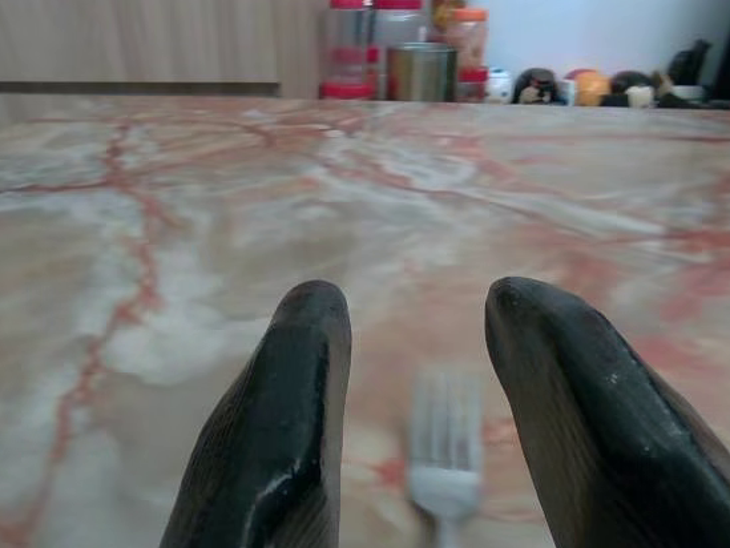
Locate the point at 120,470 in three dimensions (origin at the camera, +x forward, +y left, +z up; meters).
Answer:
(0.181, 0.083, -0.066)

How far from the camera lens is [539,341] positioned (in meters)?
0.077

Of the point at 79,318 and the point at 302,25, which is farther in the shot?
the point at 302,25

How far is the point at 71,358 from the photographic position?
0.232m

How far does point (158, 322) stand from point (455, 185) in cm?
25.0

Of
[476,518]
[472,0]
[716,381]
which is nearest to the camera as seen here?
[476,518]

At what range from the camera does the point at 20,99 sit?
2.924 ft

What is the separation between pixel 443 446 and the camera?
0.186m

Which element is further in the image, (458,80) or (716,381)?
(458,80)

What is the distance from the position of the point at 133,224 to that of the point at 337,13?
0.796 m

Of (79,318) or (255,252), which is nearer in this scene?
(79,318)

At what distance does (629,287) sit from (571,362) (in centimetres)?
24.1

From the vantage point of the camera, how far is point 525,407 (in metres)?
0.087

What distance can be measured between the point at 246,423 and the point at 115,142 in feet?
1.789

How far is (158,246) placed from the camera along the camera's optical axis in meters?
0.325

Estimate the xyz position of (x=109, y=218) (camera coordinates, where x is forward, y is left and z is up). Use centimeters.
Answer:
(36.2, 17.5, 3.8)

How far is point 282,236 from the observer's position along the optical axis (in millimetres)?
337

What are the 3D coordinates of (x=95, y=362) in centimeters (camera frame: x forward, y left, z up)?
(22.9, 11.7, -3.8)

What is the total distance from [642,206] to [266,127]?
38.0 cm

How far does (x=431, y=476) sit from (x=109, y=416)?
0.122 meters

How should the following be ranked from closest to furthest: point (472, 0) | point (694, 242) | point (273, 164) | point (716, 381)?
1. point (716, 381)
2. point (694, 242)
3. point (273, 164)
4. point (472, 0)

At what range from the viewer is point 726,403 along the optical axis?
20.8 cm

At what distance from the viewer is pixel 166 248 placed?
32.3cm
